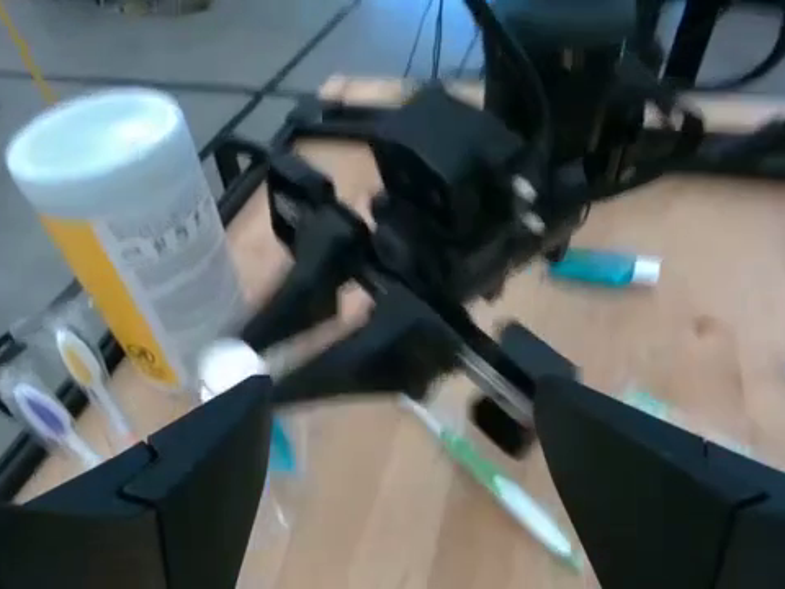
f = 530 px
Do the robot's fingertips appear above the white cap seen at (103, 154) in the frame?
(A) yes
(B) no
B
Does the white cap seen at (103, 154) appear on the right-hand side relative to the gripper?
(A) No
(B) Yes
A
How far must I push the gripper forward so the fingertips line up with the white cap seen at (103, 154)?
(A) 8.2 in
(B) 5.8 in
A
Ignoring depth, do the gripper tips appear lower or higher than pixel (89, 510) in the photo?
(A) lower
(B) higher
B
